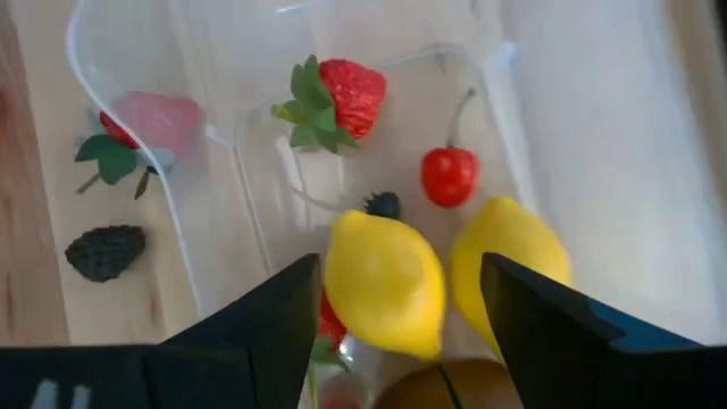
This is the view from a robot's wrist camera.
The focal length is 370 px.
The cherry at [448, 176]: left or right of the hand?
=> Hmm, right.
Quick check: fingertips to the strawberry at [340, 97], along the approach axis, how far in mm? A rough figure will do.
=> Approximately 39 millimetres.
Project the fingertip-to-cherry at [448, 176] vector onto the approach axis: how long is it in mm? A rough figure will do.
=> 37 millimetres more.
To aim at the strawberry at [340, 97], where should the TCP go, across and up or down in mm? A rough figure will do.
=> 21 millimetres left and 46 millimetres up should do it.
